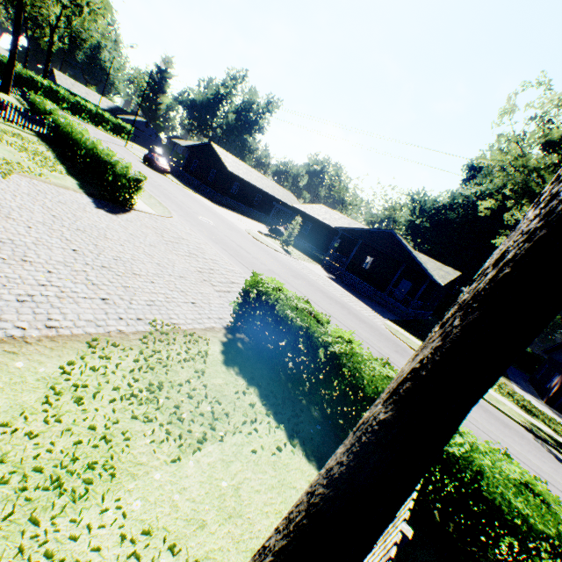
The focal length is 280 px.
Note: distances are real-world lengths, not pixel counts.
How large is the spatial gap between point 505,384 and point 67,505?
2832 cm

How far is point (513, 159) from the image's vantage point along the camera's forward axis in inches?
781

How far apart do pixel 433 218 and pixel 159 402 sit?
49.4 meters

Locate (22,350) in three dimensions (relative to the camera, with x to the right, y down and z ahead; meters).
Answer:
(-4.01, 1.08, 4.36)

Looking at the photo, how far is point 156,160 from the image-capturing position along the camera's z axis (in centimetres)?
3581

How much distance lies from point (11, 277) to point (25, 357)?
242 centimetres

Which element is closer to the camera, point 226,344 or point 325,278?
point 226,344

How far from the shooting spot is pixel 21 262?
20.6 feet

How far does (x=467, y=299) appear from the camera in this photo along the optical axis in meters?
2.14

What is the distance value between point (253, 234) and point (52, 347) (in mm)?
23497

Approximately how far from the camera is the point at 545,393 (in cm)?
2423

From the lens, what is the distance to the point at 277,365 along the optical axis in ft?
23.1

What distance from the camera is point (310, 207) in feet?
132

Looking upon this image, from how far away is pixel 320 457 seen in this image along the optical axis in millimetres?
5438

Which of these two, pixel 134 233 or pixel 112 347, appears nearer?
pixel 112 347

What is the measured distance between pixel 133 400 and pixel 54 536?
187 centimetres

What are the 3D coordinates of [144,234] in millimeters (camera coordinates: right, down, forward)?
(-5797, -1957, 11930)

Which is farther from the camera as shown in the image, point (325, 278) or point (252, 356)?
point (325, 278)

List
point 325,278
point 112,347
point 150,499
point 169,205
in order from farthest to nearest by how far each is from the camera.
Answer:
point 325,278, point 169,205, point 112,347, point 150,499

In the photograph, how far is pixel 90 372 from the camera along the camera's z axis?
15.1 ft

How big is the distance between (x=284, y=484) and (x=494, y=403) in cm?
1589

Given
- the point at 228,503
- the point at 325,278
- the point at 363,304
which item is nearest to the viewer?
the point at 228,503

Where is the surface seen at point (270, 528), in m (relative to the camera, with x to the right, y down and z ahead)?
(-0.14, 3.36, 3.82)
